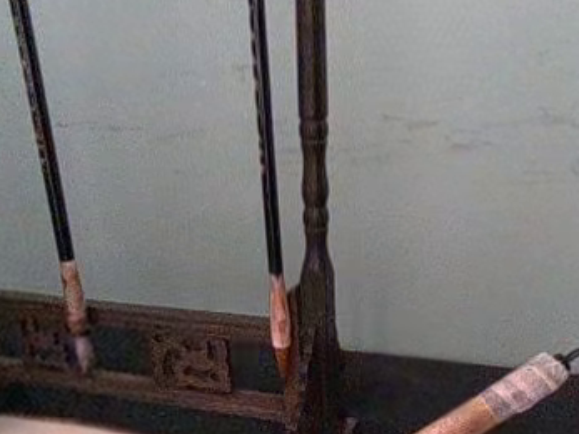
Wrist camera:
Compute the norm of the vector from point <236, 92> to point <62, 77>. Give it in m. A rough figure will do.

~0.15 m

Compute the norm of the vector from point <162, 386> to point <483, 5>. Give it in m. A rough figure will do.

~0.31 m

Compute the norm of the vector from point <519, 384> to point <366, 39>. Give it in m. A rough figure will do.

~0.29 m

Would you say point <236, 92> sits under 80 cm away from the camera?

yes

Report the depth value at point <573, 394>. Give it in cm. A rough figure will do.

~43 cm

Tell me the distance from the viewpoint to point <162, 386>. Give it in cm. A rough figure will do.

~38 cm

